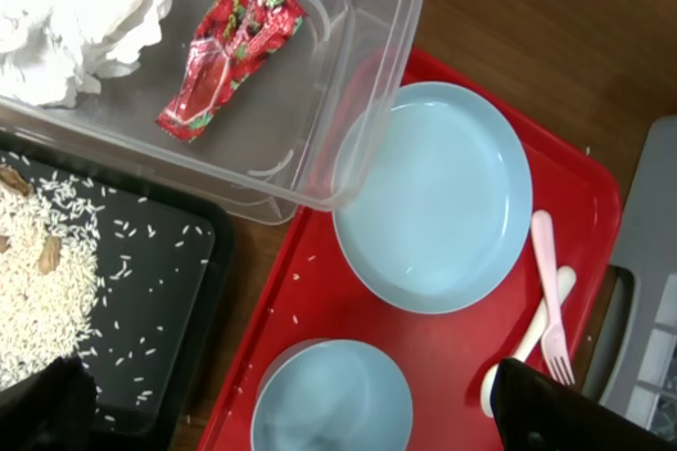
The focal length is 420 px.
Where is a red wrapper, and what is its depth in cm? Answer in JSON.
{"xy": [246, 30], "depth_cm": 29.1}
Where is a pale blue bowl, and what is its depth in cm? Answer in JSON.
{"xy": [334, 406], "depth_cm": 33.4}
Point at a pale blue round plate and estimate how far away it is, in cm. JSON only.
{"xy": [434, 224], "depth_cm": 35.2}
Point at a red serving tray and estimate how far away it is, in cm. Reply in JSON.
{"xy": [445, 347], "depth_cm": 36.1}
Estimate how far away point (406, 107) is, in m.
0.340
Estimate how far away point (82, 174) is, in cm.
27.9
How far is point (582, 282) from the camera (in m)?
0.394
